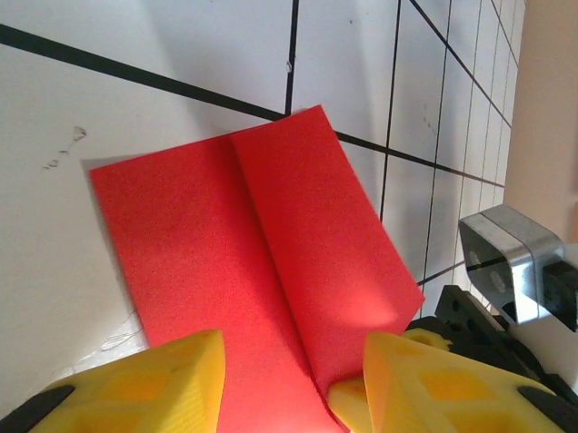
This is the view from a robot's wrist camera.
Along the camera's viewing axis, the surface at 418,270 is 29.7 cm out.
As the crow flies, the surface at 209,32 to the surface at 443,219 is 28.9 cm.
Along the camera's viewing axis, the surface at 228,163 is 12.4 cm out.
